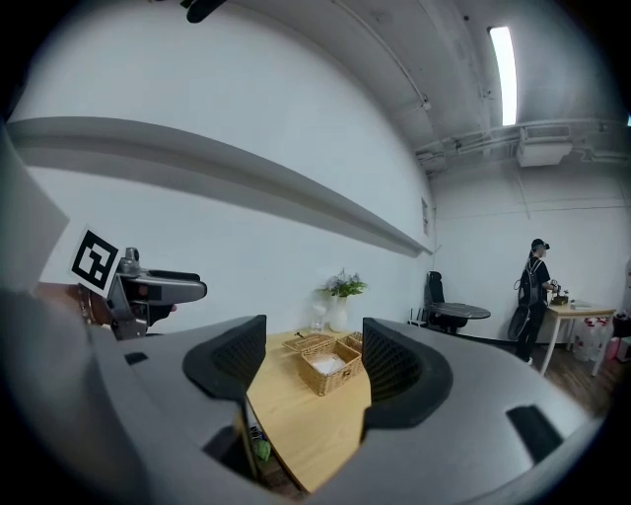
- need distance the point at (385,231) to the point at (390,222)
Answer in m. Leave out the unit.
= 0.245
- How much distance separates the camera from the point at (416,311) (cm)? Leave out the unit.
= 195.6
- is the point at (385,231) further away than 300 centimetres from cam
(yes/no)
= No
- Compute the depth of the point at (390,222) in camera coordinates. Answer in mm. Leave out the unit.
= 1087
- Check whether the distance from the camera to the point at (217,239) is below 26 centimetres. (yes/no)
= No
